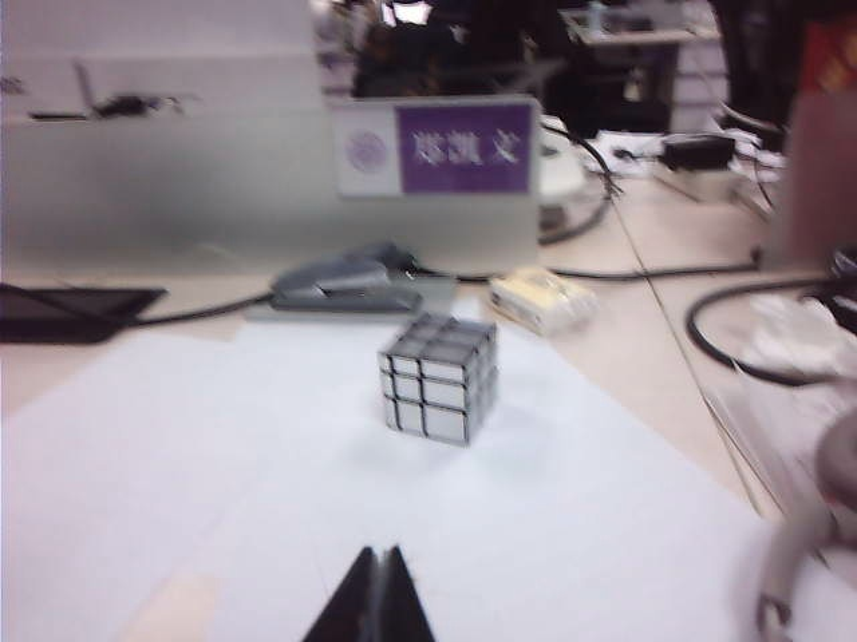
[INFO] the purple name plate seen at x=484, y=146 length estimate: 17.7 cm
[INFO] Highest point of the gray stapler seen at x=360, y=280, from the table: 5.4 cm
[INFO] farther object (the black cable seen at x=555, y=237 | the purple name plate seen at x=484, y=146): the black cable
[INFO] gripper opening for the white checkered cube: 7.7 cm
